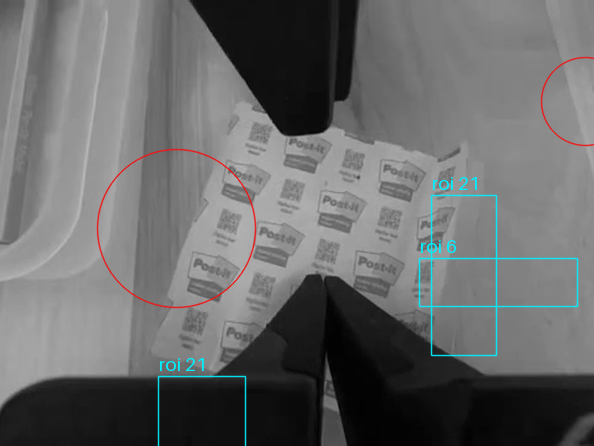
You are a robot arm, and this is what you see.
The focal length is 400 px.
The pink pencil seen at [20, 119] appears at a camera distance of 4.2 inches.
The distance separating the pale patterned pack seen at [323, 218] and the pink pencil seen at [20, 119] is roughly 3.4 inches.
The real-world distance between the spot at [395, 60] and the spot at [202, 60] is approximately 2.1 inches.
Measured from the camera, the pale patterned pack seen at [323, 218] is 4.0 inches away.
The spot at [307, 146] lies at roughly 4.1 inches from the camera.
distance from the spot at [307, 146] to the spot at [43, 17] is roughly 3.4 inches
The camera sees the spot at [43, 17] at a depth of 4.5 inches.
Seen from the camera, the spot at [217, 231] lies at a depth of 4.0 inches.
